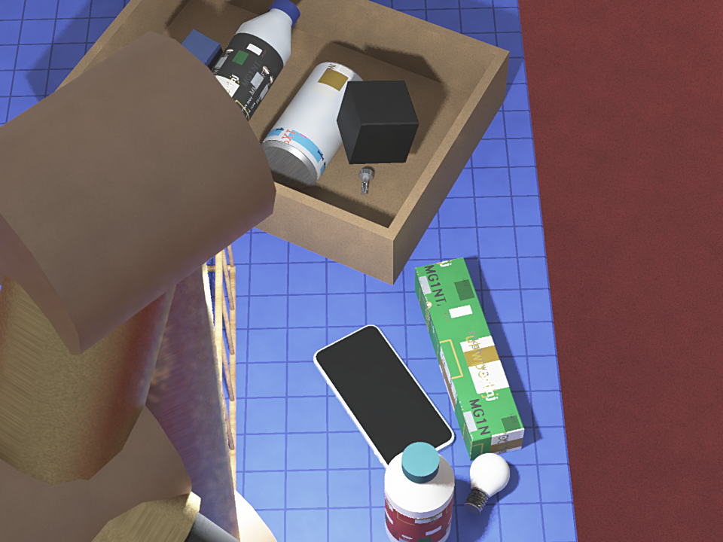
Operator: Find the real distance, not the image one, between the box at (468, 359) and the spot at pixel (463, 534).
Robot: ~16 cm
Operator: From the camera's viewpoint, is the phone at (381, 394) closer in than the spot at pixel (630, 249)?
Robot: yes
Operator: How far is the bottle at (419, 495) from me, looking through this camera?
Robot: ~114 cm
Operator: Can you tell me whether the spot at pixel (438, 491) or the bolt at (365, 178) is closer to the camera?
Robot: the spot at pixel (438, 491)
